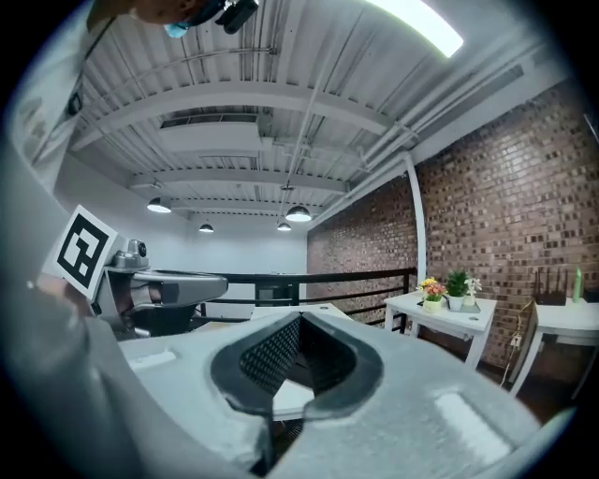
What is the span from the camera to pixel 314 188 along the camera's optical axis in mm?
3158

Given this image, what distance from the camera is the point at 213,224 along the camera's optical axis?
5.486 m

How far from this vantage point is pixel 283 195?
4.269 metres

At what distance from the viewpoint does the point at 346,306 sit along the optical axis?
126.39 inches

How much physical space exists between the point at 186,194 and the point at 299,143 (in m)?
4.309

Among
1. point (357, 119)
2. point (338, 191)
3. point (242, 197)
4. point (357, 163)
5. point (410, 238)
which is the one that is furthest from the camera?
point (242, 197)

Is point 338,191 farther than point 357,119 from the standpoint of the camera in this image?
Yes

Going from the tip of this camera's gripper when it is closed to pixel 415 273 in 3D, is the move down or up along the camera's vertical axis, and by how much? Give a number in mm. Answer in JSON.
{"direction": "down", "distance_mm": 380}

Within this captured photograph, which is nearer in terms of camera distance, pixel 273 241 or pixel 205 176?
pixel 205 176

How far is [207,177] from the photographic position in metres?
2.572

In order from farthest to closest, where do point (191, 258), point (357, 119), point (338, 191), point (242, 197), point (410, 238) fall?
point (191, 258) > point (242, 197) > point (338, 191) > point (410, 238) > point (357, 119)

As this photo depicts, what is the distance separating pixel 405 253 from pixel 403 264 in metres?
0.168

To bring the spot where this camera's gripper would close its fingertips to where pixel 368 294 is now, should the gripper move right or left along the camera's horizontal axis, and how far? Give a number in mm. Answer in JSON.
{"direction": "right", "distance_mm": 728}

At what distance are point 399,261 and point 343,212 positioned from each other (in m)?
2.147

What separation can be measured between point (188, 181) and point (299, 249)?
476.5 cm

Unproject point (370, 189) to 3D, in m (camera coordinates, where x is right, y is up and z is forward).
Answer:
(1.372, 1.038, 2.563)

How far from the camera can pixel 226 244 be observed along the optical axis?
5498 mm

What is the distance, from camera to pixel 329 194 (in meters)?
4.149

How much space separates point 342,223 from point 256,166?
2544 mm

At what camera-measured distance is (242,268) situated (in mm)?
5541

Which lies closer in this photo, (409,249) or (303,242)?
(409,249)

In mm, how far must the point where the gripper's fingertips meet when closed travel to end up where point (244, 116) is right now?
2152

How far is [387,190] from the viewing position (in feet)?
6.976

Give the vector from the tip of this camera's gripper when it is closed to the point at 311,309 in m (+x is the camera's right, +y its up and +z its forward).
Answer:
(0.080, -0.443, 0.871)

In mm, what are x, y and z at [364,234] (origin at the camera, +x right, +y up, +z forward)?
(1308, 148, 2777)

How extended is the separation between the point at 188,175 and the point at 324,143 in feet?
9.534

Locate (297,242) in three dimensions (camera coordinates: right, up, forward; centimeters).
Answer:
(-17.7, -5.7, 623.0)
